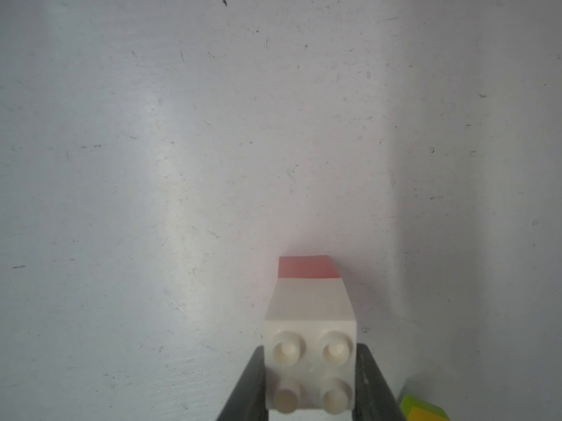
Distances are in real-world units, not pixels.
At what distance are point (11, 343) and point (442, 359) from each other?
0.913ft

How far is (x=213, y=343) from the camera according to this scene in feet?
0.498

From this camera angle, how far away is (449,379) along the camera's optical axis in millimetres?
171

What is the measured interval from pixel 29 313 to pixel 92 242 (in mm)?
54

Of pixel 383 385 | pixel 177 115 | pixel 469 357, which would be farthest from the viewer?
pixel 469 357

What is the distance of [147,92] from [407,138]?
0.154 metres

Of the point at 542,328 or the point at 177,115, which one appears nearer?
the point at 177,115

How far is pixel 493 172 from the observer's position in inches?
6.10

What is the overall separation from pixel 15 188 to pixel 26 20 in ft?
0.264

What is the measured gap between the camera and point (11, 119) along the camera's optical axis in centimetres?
12.8

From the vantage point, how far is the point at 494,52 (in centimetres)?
14.6

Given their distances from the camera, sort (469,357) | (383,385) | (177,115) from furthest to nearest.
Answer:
(469,357) → (177,115) → (383,385)

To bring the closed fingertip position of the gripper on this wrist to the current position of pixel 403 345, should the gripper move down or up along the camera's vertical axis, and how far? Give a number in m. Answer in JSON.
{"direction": "down", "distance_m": 0.037}

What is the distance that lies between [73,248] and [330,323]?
14.9 cm

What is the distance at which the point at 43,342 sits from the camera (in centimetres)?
14.2

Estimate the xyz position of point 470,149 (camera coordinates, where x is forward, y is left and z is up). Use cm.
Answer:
(15.2, -12.3, 3.7)

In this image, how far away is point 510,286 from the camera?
16.6cm

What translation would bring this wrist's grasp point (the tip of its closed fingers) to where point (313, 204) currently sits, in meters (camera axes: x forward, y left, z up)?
(0.053, -0.014, 0.056)

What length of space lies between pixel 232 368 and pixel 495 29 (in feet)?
0.853

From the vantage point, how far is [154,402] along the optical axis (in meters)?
0.153

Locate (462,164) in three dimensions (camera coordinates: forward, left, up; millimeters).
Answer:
(152, -118, 28)

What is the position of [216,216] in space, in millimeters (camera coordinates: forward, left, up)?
(142, 39, -3)

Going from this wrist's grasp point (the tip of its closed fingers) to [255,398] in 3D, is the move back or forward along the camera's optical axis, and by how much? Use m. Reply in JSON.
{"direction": "back", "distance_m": 0.023}

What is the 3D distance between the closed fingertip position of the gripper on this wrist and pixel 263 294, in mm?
60

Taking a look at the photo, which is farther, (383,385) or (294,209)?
(294,209)

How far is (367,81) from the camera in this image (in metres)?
0.141
